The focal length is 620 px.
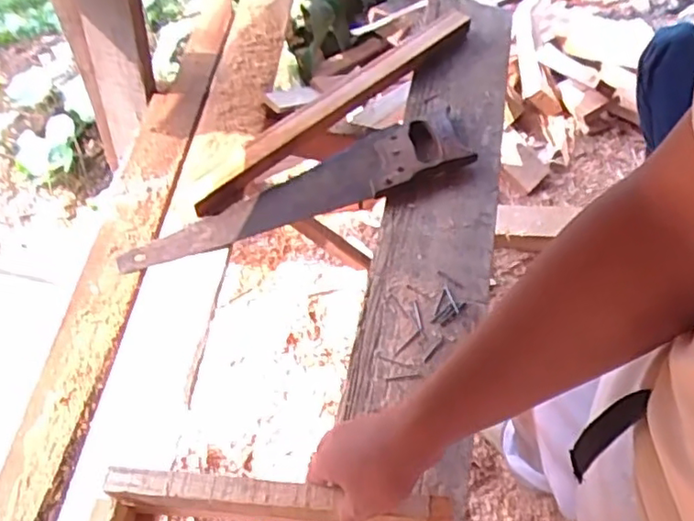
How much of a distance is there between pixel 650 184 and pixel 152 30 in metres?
2.109

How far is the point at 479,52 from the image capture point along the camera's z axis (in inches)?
40.69

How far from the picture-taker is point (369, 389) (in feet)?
2.291

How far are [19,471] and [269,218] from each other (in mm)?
402

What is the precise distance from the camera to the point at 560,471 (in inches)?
24.62

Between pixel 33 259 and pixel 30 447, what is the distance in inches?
69.46

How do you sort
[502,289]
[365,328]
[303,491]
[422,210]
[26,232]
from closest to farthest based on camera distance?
1. [303,491]
2. [365,328]
3. [422,210]
4. [502,289]
5. [26,232]

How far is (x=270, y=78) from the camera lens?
3.292 ft

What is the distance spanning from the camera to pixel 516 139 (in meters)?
1.688

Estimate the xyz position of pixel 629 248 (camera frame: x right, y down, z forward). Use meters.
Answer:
(0.176, -0.008, 0.385)

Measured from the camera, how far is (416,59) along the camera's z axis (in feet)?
3.230

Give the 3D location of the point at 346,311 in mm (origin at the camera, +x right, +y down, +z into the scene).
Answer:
(-2, 109, 1321)

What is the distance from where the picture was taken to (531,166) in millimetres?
1673

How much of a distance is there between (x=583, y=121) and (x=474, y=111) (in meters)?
0.937

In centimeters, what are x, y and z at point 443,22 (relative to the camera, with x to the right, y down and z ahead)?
(16.1, -39.8, 103.1)

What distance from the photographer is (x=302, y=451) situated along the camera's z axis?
1.144 meters

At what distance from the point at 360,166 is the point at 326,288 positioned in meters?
0.503

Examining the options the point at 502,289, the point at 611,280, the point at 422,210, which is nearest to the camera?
the point at 611,280

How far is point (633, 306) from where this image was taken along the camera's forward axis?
15.37 inches

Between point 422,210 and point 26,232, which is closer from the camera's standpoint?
point 422,210

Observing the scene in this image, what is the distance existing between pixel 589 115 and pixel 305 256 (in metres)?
0.959

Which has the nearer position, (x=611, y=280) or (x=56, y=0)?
(x=611, y=280)

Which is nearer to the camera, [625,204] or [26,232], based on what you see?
[625,204]
